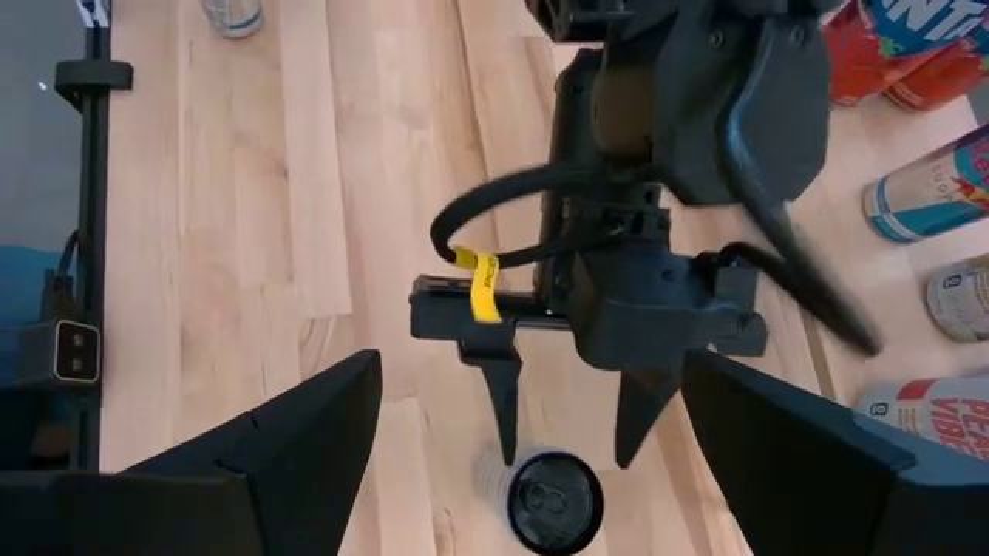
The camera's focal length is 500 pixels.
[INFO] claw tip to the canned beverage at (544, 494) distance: 18.9 cm
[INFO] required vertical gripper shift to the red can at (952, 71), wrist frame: up by 7.1 cm
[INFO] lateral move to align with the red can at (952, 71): right by 31.9 cm
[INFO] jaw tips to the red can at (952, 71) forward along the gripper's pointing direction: 28.9 cm
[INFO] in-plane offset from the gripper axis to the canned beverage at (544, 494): right by 1.9 cm / down by 14.8 cm
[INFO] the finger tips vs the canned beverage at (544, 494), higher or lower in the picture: higher
